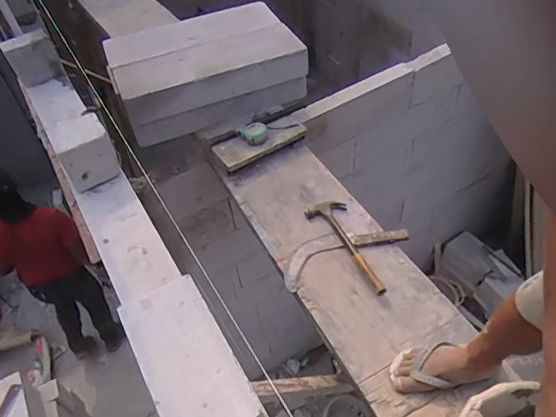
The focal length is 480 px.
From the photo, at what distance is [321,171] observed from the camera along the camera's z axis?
157.3 centimetres

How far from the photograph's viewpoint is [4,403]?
2.16m

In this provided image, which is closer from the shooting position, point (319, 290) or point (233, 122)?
point (319, 290)

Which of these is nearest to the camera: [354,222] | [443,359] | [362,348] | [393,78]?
[443,359]

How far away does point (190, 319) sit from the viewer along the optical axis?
589mm

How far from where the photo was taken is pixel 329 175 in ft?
5.16

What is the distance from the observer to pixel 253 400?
51.7cm

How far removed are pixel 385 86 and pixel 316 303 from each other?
114.9cm

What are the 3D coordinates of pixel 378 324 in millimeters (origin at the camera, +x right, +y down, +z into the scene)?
(242, 280, 1162)

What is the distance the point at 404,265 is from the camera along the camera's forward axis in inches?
49.49

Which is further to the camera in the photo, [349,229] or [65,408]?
[65,408]

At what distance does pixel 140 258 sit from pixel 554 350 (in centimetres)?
63.2

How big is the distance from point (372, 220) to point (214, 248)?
910mm

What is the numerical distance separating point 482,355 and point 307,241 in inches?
22.29

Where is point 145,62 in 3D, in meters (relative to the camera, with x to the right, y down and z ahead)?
(-0.446, -0.490, 1.627)

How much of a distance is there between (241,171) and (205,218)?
0.42 m

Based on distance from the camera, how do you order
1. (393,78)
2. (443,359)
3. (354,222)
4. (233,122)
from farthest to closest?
(393,78) > (233,122) > (354,222) > (443,359)

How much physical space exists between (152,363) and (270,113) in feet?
4.14

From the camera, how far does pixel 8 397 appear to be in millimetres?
2179

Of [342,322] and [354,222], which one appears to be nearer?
[342,322]

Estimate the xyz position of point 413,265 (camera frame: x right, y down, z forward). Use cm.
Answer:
(35.5, 15.1, 126.0)

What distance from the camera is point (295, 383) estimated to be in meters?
1.18

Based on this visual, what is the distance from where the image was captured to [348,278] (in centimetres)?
127.9
